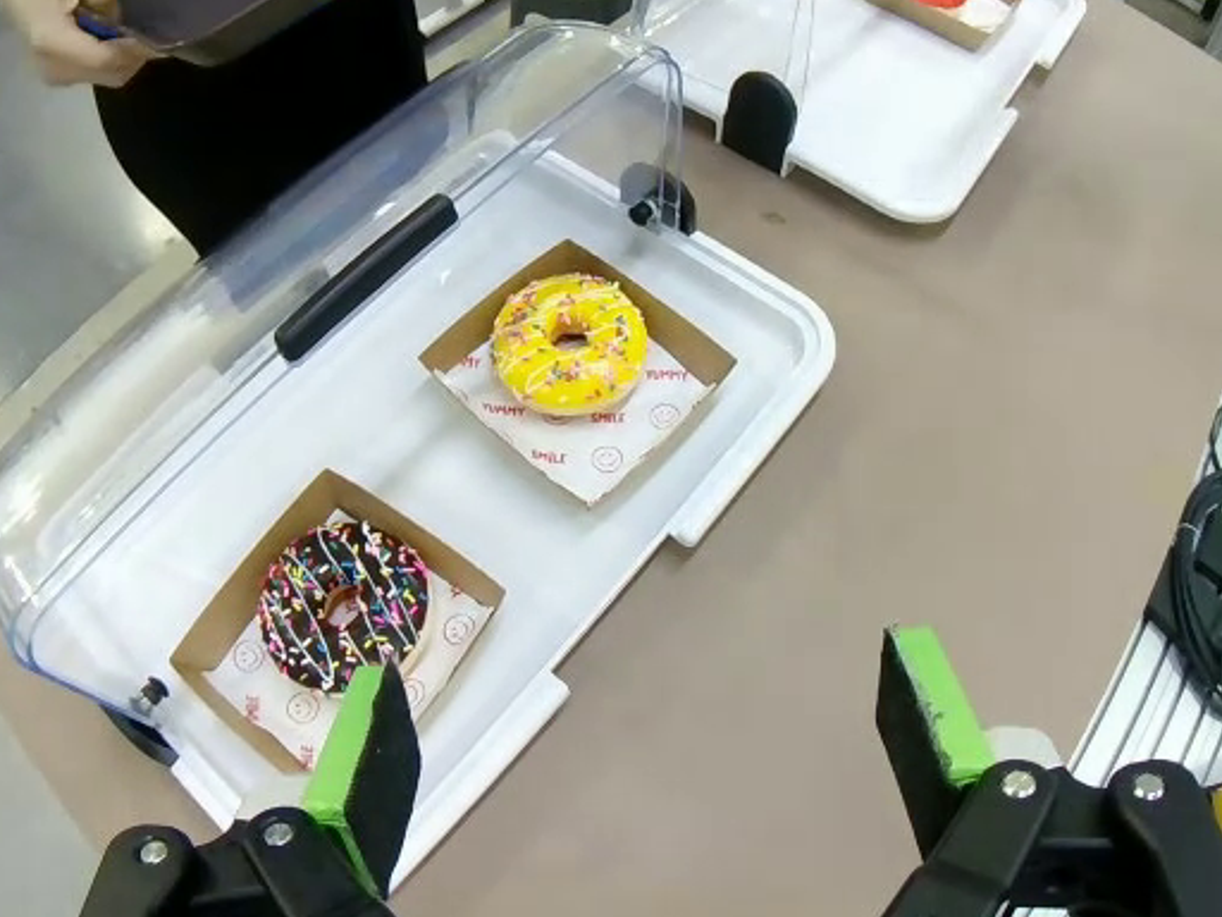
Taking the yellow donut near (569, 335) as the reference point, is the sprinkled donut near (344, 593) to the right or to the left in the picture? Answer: Left.
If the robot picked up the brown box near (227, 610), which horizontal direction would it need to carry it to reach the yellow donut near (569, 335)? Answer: Right.
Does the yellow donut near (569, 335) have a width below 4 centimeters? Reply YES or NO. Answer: NO.
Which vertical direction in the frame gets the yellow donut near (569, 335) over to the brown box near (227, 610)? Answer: Down.
